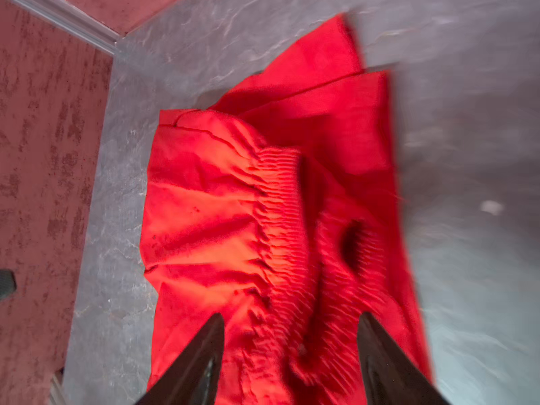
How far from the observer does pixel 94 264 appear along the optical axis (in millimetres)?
484

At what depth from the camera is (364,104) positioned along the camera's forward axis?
0.560 feet

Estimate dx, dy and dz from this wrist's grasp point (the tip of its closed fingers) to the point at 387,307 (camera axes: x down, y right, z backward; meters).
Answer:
(0.013, 0.067, -0.043)

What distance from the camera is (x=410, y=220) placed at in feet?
0.510

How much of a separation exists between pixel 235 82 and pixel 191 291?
226mm

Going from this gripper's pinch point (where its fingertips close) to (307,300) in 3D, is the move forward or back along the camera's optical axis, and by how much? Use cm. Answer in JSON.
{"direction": "forward", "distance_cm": 4.8}

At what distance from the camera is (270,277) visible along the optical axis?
0.553ft

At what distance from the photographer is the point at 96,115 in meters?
0.577

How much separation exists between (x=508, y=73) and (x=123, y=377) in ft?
1.826

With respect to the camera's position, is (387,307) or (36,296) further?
(36,296)

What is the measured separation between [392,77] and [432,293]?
5.97 inches

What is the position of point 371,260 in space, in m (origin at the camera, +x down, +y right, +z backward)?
(0.035, 0.065, -0.141)

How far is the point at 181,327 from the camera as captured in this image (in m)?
0.242

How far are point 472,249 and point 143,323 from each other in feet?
1.335

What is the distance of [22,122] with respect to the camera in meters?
0.487

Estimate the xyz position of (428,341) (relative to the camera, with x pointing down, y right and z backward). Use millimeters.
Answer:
(86, 105, -144)

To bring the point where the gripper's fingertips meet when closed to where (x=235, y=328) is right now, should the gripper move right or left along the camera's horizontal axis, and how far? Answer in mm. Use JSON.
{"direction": "left", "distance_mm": 32}

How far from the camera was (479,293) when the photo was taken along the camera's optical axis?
0.426 ft

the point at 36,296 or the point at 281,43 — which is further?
the point at 36,296

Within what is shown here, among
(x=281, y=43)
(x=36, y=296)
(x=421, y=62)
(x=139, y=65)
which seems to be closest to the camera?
(x=421, y=62)

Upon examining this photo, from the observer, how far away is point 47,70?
50.6 cm

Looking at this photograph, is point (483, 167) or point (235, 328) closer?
point (483, 167)

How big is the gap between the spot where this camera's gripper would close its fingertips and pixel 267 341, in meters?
0.061

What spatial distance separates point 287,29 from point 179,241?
9.17 inches

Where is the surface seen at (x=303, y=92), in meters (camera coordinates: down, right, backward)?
(-0.095, 0.032, -0.206)

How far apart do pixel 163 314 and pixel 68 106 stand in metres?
0.531

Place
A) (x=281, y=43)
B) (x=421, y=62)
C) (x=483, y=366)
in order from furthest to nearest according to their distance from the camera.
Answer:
(x=281, y=43), (x=421, y=62), (x=483, y=366)
